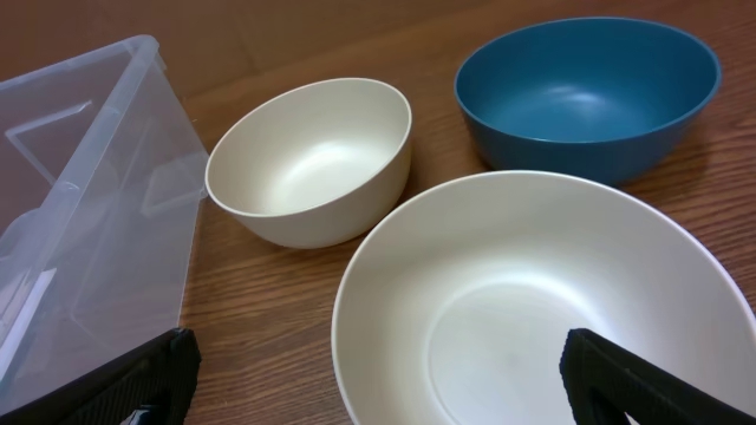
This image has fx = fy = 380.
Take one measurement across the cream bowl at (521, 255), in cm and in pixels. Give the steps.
True span ≈ 17.4 cm
Opposite edges: (337, 298), (743, 298)
Apparent span = 743 - 337 = 406 px
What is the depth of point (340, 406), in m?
0.22
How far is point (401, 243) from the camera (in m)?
0.23
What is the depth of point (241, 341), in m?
0.27
